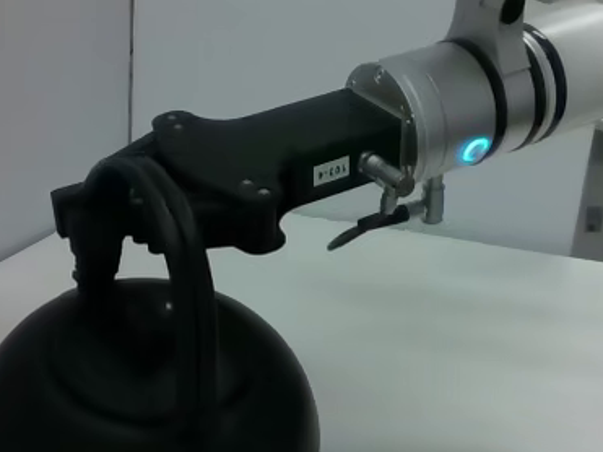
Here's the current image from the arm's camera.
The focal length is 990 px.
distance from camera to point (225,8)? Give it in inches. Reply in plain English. Relative to the camera, point (225,8) sits at a depth of 33.5 in.
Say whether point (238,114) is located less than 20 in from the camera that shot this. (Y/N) N
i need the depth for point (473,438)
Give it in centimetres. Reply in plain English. The camera is separated from point (473,438) by 52.2 cm.
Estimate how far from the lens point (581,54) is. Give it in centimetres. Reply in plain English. Seen from the camera, point (581,54) lies at a depth of 42.4 cm.
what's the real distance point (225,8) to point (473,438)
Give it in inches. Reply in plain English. Point (473,438) lies at a distance from point (225,8) of about 18.5 in.
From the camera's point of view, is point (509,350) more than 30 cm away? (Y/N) Y
